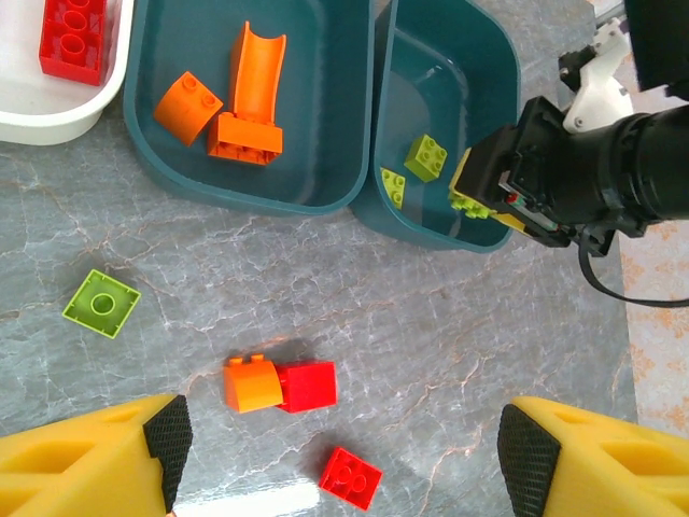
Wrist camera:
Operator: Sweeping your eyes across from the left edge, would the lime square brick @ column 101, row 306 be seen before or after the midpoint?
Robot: before
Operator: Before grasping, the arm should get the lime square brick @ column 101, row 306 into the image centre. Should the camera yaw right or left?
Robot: left
